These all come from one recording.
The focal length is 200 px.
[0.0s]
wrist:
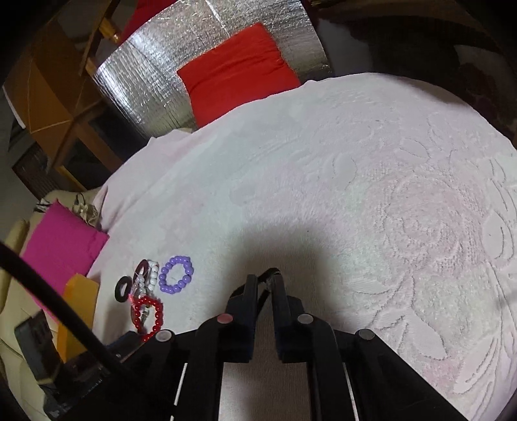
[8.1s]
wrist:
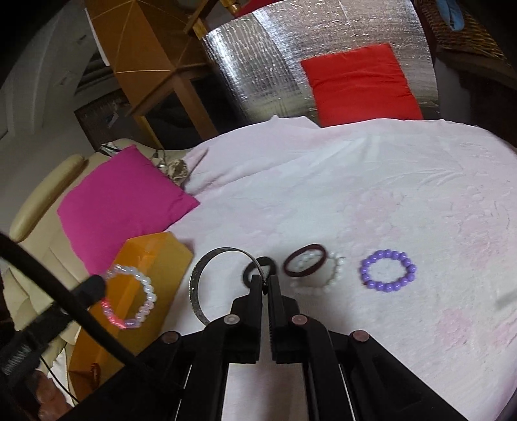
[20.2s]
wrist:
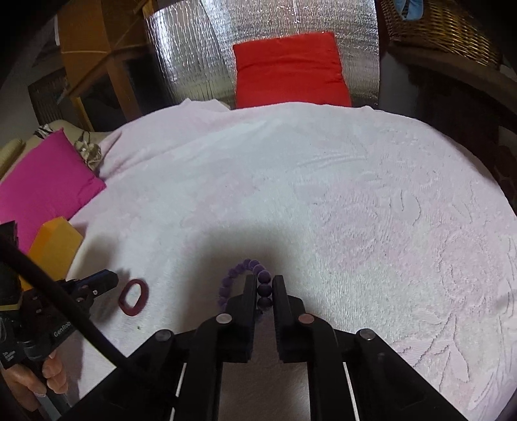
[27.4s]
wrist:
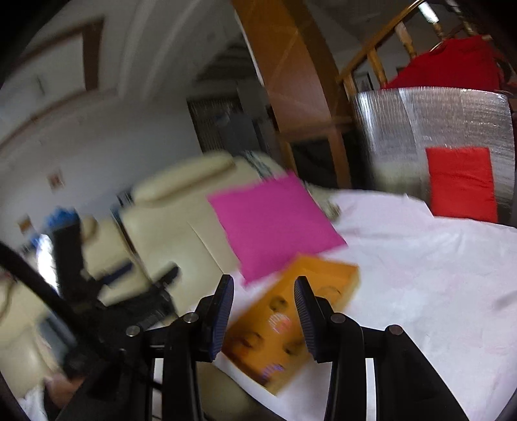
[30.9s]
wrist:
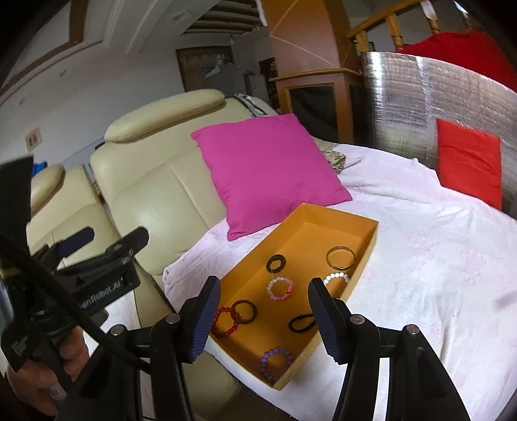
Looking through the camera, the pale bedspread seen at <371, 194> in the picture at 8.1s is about 0.260 m away.
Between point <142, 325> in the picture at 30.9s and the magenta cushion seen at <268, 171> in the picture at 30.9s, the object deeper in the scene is the magenta cushion seen at <268, 171> in the picture at 30.9s.
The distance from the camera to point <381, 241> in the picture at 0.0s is 0.141 m.
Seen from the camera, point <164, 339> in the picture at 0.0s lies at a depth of 0.062 m.
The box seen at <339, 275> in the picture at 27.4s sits 0.517 m from the camera.
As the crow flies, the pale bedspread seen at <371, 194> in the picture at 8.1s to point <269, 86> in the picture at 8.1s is 0.796 m.
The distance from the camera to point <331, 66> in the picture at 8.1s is 0.545 m.
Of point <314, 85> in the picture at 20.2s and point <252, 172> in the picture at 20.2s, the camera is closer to point <252, 172> in the picture at 20.2s.
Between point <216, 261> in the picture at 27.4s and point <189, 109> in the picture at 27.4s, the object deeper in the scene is point <189, 109> in the picture at 27.4s.
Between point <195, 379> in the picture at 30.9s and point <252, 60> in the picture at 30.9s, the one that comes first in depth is point <195, 379> in the picture at 30.9s.
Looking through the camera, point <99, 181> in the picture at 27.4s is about 2.807 m away.
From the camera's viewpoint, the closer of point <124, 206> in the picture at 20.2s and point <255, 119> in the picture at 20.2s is point <124, 206> in the picture at 20.2s.
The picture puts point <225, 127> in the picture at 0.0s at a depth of 0.452 m.
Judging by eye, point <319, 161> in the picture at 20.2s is 0.263 m from the camera.
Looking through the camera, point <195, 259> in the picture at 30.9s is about 0.503 m away.
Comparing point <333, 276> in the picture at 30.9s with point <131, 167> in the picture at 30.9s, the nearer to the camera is point <333, 276> in the picture at 30.9s.
